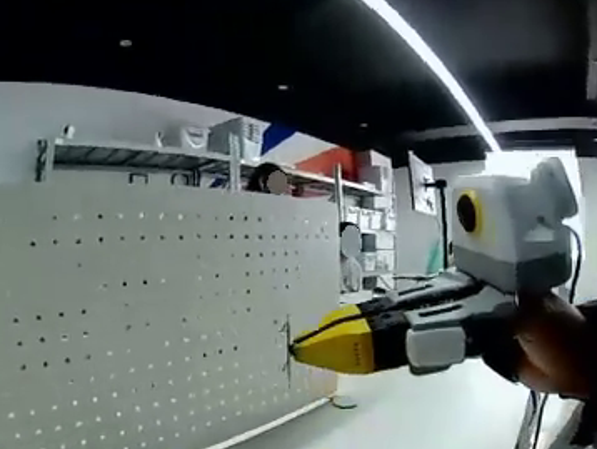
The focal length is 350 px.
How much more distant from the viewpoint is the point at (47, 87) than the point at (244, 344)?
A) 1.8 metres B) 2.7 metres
A)
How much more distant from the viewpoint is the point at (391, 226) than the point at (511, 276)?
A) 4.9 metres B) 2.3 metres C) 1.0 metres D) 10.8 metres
A)
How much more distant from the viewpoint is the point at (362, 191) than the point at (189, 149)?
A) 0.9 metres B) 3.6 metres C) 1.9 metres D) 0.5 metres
C)
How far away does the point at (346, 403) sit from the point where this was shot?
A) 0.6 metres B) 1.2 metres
A)
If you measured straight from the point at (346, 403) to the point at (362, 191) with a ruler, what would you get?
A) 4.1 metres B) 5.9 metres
A)
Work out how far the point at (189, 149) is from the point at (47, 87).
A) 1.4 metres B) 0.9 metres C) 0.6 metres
A)
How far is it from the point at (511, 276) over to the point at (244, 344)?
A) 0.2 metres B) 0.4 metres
B)
